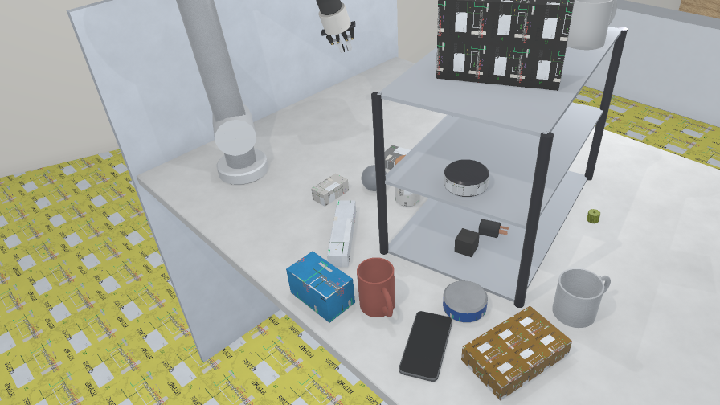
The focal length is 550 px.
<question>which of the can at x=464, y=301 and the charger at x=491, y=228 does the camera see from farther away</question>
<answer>charger</answer>
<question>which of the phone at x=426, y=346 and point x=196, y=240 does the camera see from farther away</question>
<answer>point x=196, y=240</answer>
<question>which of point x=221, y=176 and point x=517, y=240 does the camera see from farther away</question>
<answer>point x=221, y=176</answer>
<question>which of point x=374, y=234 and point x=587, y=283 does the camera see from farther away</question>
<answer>point x=374, y=234</answer>
